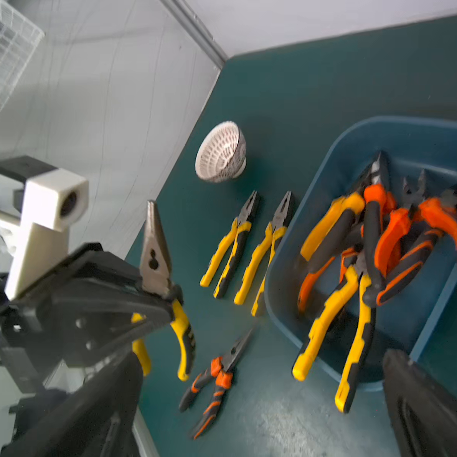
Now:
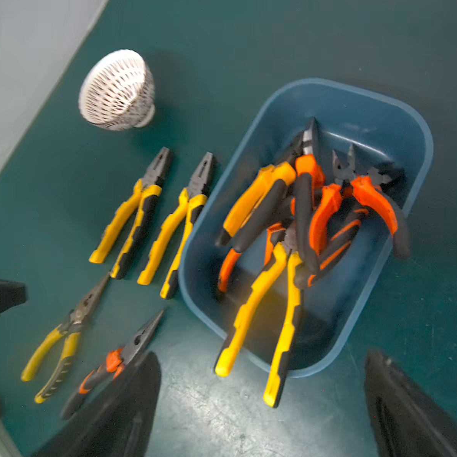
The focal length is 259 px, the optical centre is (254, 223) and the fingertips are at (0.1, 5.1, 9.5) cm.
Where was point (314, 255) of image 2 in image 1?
[379, 274]
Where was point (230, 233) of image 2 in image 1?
[305, 258]
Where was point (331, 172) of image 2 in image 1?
[401, 198]
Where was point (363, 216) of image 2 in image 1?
[435, 237]
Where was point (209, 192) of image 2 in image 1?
[288, 224]
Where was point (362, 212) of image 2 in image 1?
[432, 234]
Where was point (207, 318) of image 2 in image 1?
[287, 331]
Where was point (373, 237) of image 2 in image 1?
[453, 259]
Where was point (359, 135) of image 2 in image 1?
[432, 160]
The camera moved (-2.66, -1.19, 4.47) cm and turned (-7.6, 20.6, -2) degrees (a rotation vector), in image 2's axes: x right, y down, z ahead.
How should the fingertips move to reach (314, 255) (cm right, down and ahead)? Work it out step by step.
In image 1: (379, 274)
Lens distortion: small
Without the rotation = (379, 274) rotated by (7.6, -20.6, 2) degrees = (275, 238)
Shift in x = 275 − 314 = -39 px
Pixels from centre = 275 − 254 = 21 px
Depth = (focal length × move right − pixels from centre × move ahead) / shift = (259 × (-2.66) − 21 × 4.47) / (-39) = (-688.94 − 93.87) / (-39) = -782.81 / (-39) = 20.1 cm
Right of the camera ≈ 4.6 cm
Down from the camera ≈ 2.3 cm
From the fingertips = (right, down, depth) − fingertips = (4.6, 2.3, 20.1) − (0.1, 5.1, 9.5) = (4.5, -2.8, 10.6) cm
Between the fingers? no
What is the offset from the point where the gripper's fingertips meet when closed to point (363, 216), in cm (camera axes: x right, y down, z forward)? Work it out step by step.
In image 1: (435, 237)
Lens distortion: small
Without the rotation = (435, 237) rotated by (7.6, -20.6, 2) degrees = (320, 207)
Shift in x = 320 − 363 = -43 px
Pixels from centre = 320 − 254 = 66 px
Depth = (focal length × move right − pixels from centre × move ahead) / shift = (259 × (-2.66) − 66 × 4.47) / (-43) = (-688.94 − 295.02) / (-43) = -983.96 / (-43) = 22.9 cm
Right of the camera = (x − centre x) × depth / focal length = (363 − 254) × 22.9 / 259 = 9.6 cm
Down from the camera = (y − centre y) × depth / focal length = (216 − 223) × 22.9 / 259 = -0.6 cm
From the fingertips = (right, down, depth) − fingertips = (9.6, -0.6, 22.9) − (0.1, 5.1, 9.5) = (9.5, -5.7, 13.4) cm
Between the fingers? no
